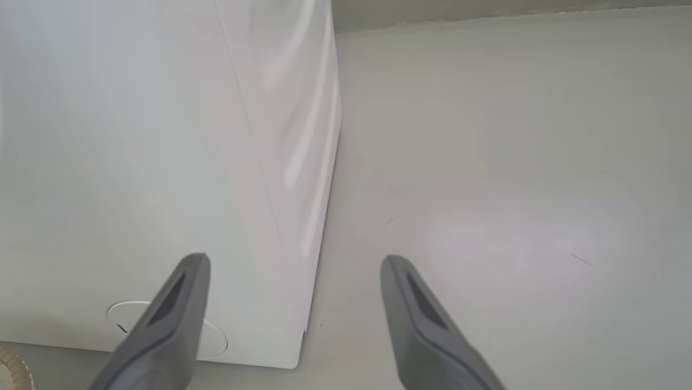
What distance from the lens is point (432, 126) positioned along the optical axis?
2.268 ft

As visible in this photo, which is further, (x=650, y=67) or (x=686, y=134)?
(x=650, y=67)

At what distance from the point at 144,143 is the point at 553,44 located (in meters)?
0.807

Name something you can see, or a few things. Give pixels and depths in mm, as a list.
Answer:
- machine [114, 100]: 195 mm

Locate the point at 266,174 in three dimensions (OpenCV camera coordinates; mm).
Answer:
(-55, -14, 299)

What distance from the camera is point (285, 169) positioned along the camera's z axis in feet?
1.145

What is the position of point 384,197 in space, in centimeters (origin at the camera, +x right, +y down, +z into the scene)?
(4.8, 0.4, 58.2)

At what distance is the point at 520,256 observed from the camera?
49.8cm

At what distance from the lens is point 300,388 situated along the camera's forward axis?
397mm

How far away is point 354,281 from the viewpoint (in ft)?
1.591

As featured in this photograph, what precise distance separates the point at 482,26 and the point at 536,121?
328mm

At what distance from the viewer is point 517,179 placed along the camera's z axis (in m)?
0.588

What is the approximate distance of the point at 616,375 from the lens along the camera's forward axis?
392 millimetres

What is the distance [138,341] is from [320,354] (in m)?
0.373

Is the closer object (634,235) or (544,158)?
(634,235)

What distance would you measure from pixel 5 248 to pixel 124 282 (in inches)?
3.55

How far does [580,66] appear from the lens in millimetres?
770

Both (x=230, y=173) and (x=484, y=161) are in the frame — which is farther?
(x=484, y=161)
